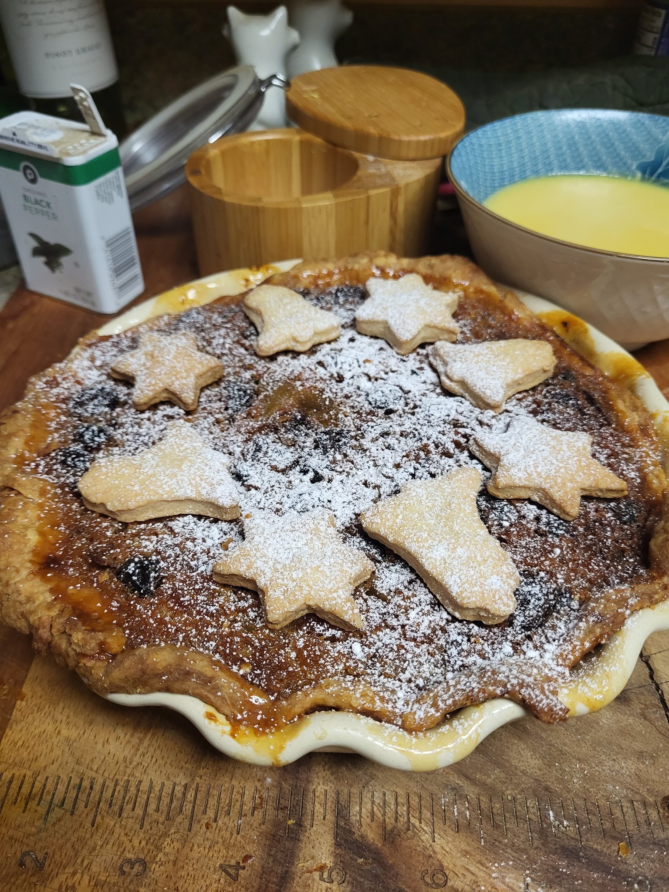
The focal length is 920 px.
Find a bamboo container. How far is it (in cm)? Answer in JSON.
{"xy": [327, 173], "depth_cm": 53.2}
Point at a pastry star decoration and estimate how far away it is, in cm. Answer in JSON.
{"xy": [297, 567], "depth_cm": 34.9}
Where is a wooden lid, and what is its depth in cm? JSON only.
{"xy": [377, 109], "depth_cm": 51.2}
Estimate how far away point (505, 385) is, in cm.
41.0
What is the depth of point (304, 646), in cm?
34.7
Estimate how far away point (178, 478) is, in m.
0.37
